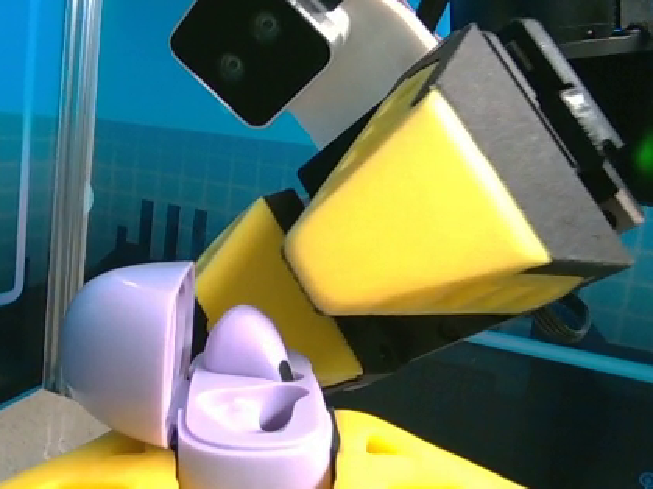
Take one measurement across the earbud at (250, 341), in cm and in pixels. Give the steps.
Real size ≈ 1.1 cm
Opposite edges: (208, 336), (284, 346)
Apparent size = sqrt((284 - 208)^2 + (346 - 336)^2) = 77 px
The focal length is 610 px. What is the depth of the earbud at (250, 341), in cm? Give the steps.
Distance = focal length * real size / apparent size = 610 * 1.1 / 77 = 8.7 cm
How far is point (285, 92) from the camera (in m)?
0.184
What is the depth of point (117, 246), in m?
0.899
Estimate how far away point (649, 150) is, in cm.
22.8
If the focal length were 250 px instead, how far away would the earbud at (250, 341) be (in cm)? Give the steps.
Distance = focal length * real size / apparent size = 250 * 1.1 / 77 = 3.6 cm
